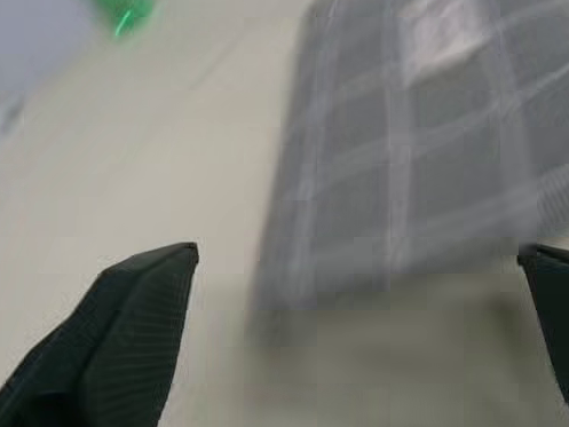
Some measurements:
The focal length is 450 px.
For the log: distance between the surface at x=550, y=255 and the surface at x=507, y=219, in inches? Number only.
1
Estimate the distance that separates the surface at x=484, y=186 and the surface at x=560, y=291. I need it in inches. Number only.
2
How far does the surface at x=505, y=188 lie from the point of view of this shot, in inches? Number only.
5
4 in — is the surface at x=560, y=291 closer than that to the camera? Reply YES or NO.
YES.
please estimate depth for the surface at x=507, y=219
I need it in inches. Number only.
4
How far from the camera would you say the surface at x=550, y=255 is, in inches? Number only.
3
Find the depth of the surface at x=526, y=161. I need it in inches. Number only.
5
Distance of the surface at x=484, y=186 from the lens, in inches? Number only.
5
